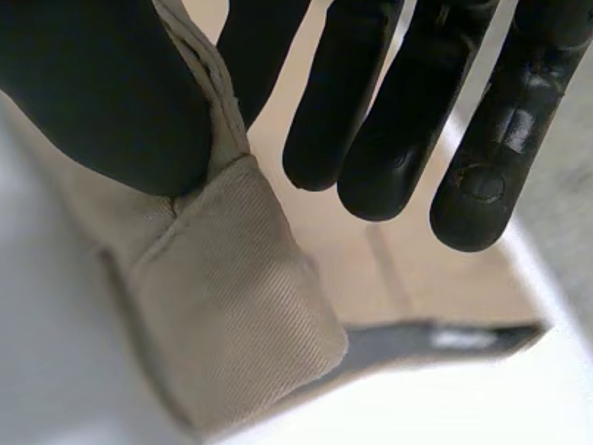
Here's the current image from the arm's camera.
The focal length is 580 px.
<question>Is pixel (459, 207) more distant from the camera than 220 mm? Answer in JSON.</question>
<answer>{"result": false}</answer>
<question>Which object has the greater depth, pixel (574, 152) or pixel (577, 380)? Answer in JSON.</question>
<answer>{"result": "pixel (574, 152)"}</answer>
<question>Need depth of pixel (451, 420) from the camera. Answer in mm. Answer in JSON.</question>
<answer>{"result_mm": 304}</answer>
<question>What depth would a depth sensor at the camera report for pixel (527, 376)? Answer in mm. Answer in JSON.</question>
<answer>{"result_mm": 409}</answer>
<question>how far away is pixel (574, 152) from pixel (459, 207)
Answer in mm. Answer in JSON.</question>
<answer>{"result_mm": 518}</answer>
